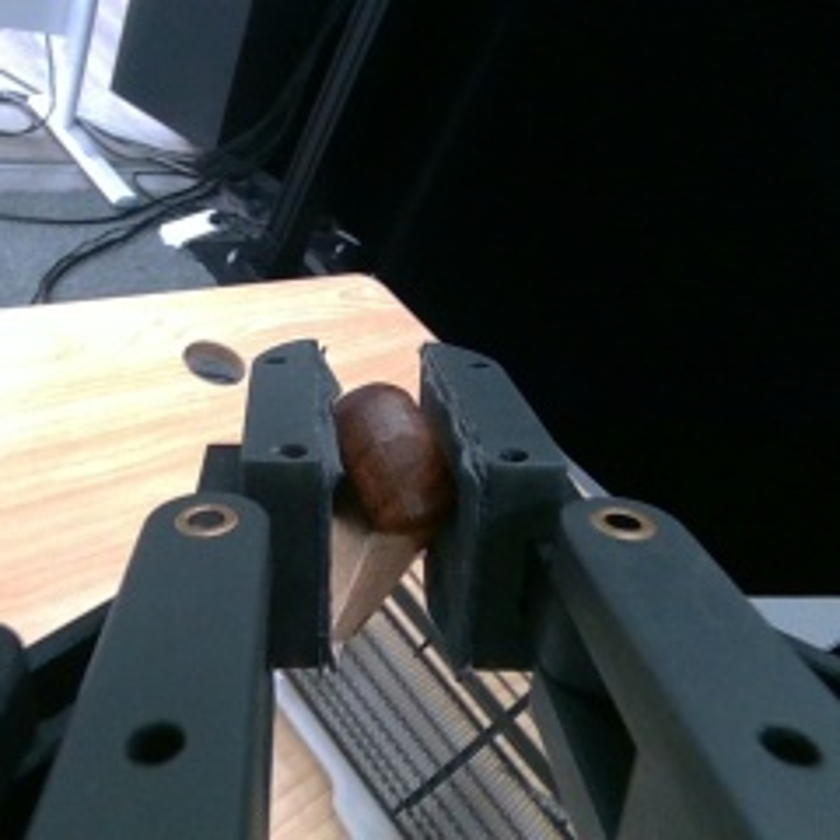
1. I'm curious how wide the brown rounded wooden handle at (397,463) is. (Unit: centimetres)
1.2 centimetres.
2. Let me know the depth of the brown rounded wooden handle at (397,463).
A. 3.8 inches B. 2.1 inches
A.
